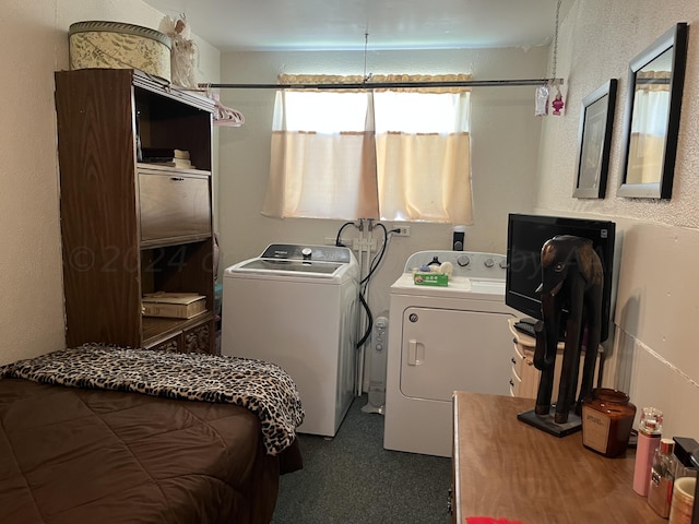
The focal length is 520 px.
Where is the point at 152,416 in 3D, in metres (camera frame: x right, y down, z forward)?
(-0.60, 0.47, 1.58)

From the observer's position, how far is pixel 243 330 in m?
3.00

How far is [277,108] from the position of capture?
11.4 feet

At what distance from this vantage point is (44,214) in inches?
82.4

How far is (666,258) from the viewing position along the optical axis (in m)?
1.30

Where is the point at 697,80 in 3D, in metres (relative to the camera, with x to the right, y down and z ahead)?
(0.80, -0.42, 1.21)

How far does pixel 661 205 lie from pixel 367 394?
263 centimetres

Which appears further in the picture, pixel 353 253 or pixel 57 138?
pixel 353 253

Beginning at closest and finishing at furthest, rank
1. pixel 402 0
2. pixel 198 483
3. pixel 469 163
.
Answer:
pixel 198 483 < pixel 402 0 < pixel 469 163

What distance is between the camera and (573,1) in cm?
250

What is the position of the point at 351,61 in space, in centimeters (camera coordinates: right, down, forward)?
(1, -132, 345)

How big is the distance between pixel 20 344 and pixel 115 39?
126cm

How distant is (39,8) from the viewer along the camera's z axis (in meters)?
2.04

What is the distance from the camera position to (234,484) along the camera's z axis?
1.47 m

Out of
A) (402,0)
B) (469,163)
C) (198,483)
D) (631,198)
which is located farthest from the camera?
(469,163)

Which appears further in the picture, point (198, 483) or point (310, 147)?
point (310, 147)

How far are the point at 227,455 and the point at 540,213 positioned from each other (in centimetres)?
231

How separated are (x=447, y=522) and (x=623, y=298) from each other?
50.1 inches

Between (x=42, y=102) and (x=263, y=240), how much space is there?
1.83 meters

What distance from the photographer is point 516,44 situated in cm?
322

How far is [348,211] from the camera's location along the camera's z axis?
11.3 ft

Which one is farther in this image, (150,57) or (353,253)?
(353,253)

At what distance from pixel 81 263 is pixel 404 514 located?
176cm
